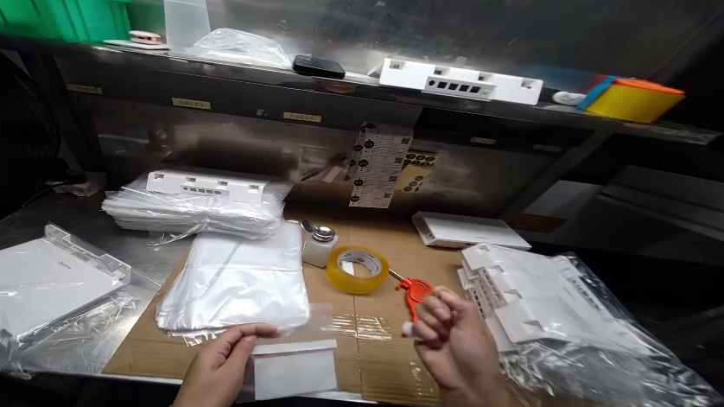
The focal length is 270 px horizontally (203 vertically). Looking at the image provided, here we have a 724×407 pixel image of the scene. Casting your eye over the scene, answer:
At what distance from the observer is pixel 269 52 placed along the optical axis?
38.7 centimetres

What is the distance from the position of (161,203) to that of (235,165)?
0.805 feet

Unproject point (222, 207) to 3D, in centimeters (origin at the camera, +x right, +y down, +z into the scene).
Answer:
(-26.5, 0.8, 47.6)

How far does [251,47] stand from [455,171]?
531 mm

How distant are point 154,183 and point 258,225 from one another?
234 millimetres

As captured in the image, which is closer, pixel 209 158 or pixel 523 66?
pixel 523 66

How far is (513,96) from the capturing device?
44.2 cm

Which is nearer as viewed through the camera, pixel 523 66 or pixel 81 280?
pixel 81 280

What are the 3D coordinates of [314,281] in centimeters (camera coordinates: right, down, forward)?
(-8.7, 19.0, 48.3)

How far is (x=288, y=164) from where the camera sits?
0.70 meters

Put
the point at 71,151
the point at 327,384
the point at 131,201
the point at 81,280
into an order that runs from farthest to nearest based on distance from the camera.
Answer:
the point at 71,151 → the point at 131,201 → the point at 81,280 → the point at 327,384

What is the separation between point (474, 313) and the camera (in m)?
0.29

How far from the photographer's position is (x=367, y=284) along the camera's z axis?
1.635 ft

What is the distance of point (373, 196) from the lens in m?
0.63

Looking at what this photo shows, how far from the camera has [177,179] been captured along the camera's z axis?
0.48 m

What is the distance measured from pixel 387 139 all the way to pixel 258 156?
1.144 feet

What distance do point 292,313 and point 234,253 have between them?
7.59 inches

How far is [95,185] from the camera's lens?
54.8 centimetres

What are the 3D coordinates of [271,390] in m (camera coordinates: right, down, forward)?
(-0.100, 0.280, 0.275)

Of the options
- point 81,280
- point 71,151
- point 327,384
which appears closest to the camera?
point 327,384

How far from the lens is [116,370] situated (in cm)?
27.1

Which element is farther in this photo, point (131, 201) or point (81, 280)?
point (131, 201)

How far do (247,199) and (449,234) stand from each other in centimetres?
46.9
